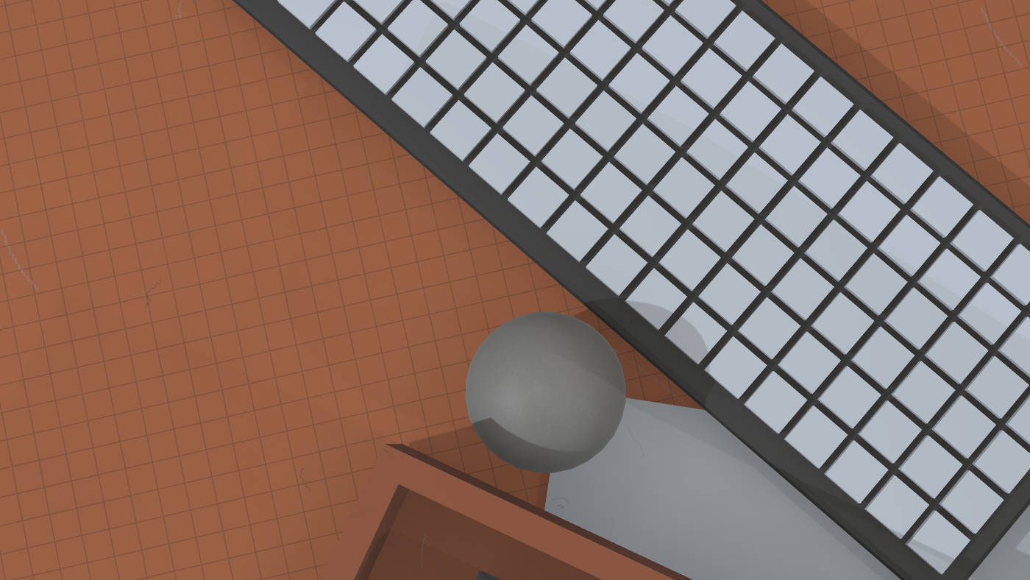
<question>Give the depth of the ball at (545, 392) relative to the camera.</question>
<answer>47 cm</answer>
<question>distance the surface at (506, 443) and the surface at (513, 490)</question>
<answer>5 cm</answer>
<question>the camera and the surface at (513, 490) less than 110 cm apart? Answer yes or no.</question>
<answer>Yes</answer>
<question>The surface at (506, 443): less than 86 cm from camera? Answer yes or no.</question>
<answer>Yes</answer>
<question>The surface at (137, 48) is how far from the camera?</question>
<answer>55 cm</answer>
